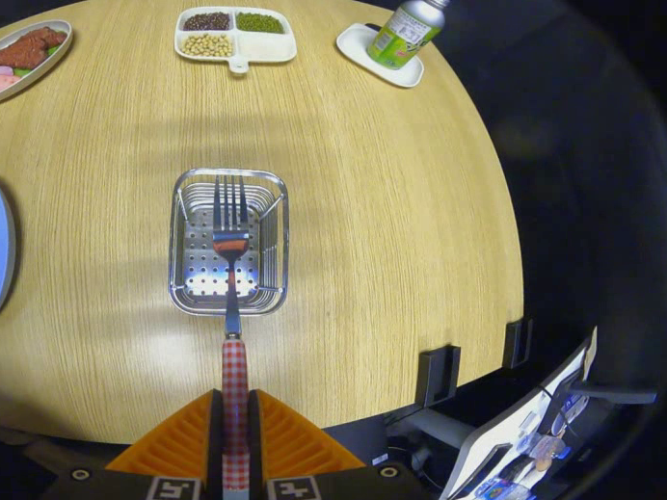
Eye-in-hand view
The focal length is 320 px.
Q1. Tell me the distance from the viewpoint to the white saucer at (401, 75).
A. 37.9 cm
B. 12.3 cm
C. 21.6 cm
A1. A

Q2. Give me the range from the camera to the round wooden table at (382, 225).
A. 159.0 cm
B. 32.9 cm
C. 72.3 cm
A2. B

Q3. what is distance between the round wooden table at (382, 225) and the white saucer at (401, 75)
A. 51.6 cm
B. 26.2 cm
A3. B

